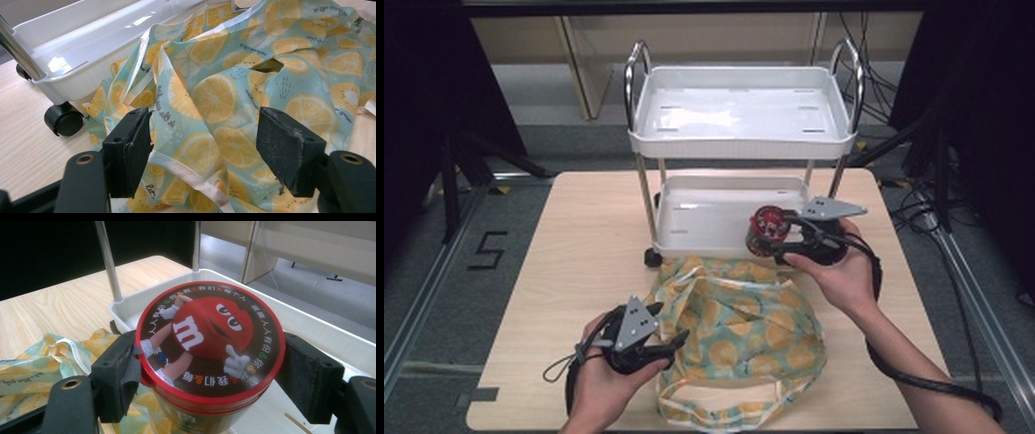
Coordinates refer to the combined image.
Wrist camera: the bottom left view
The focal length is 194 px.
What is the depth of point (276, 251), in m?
1.39
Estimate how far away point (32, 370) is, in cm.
18.0
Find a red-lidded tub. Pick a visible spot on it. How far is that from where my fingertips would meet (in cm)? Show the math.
Where the fingertips would meet: at (202, 338), depth ~ 11.2 cm
Red-lidded tub: at (207, 341), depth ~ 8.1 cm
Forward = object depth - fingertip depth = 8.1 - 11.2 = -3.1 cm
Right of the fingertips ~ 0.0 cm
Down from the fingertips ~ -0.1 cm
Total distance = sqrt(forward**2 + right**2 + down**2) = sqrt((-3.1)**2 + 0.0**2 + (-0.1)**2) = 3.1 cm
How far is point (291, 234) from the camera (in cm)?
125.8
